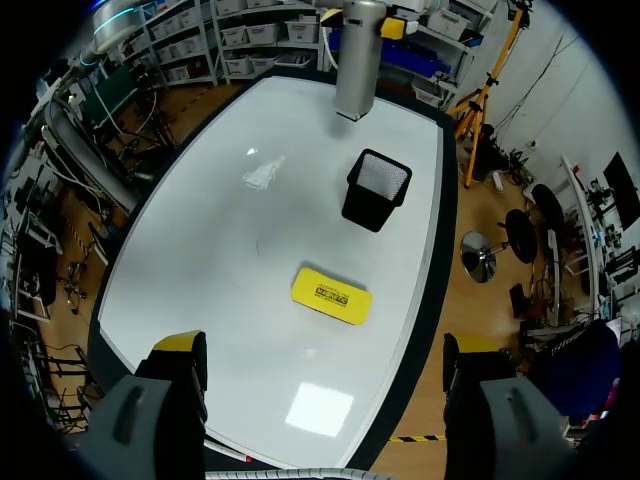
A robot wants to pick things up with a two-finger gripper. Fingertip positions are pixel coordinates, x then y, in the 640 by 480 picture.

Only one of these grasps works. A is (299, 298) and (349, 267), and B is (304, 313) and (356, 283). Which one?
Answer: B

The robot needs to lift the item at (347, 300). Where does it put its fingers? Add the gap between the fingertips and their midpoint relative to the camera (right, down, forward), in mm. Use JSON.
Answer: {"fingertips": [[321, 320], [339, 276]], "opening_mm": 70, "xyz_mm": [8, 78, 299]}

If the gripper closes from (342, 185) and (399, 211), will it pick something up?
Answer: Yes

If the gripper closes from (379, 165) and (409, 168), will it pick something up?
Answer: No

